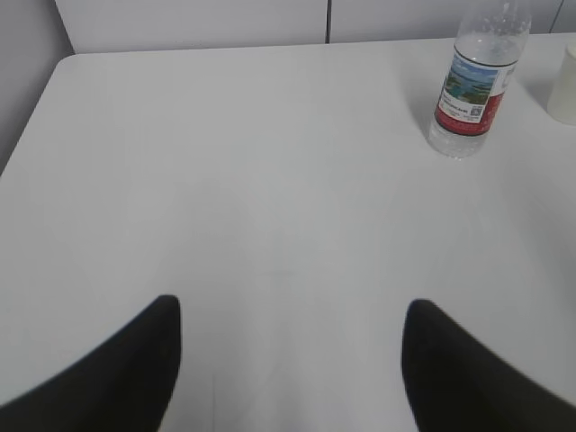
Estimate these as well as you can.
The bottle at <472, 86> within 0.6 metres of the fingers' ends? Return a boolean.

true

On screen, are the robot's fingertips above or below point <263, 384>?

above

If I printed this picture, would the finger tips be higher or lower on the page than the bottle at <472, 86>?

lower

